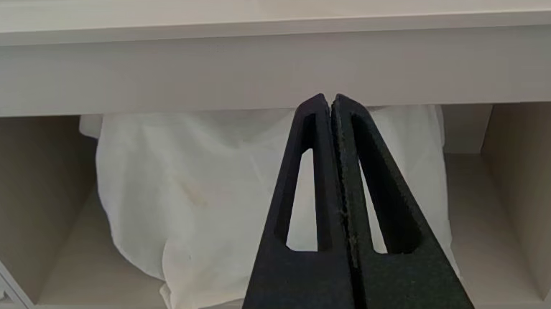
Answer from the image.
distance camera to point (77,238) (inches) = 34.2
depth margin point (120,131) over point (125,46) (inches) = 8.3
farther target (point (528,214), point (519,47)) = point (528,214)
